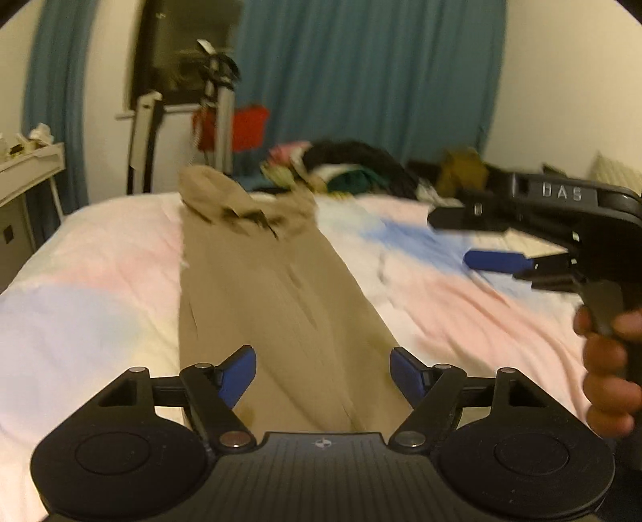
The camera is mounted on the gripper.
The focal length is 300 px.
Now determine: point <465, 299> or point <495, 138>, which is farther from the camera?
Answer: point <495, 138>
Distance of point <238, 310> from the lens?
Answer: 12.3 inches
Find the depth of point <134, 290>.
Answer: 12.6 inches
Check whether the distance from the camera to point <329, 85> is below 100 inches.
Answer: yes
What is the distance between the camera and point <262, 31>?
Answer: 44.7 inches
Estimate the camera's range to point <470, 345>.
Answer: 13.0 inches
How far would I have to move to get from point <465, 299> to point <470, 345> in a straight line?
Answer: 4.4 inches
